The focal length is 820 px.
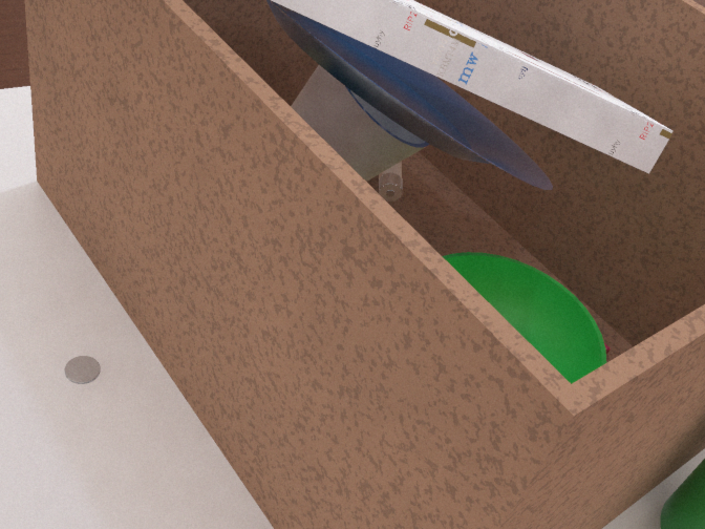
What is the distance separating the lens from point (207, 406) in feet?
1.47

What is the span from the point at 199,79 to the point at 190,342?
0.15m

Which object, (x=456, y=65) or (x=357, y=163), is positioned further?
(x=357, y=163)

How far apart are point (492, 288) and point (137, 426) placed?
24.7 cm

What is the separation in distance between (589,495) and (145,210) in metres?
0.26

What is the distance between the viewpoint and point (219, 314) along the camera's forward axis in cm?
39.7

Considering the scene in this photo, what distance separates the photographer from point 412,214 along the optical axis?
2.066 feet

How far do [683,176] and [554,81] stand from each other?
179 millimetres

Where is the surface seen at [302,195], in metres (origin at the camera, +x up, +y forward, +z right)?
(0.026, 0.306, -0.019)

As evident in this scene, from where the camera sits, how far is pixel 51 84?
1.601 ft

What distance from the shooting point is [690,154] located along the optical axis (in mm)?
497

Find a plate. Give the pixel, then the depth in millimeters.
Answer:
(411, 93), 520 millimeters

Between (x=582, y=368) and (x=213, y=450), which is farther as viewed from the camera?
(x=582, y=368)

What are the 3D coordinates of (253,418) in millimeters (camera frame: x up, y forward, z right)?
(-75, 403, -49)

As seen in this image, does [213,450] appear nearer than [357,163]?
Yes

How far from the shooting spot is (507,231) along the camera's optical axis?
2.094 feet

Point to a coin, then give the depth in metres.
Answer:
(82, 369), 0.467 metres

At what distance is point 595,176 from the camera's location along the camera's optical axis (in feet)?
1.83

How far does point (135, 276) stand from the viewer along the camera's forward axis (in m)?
0.47
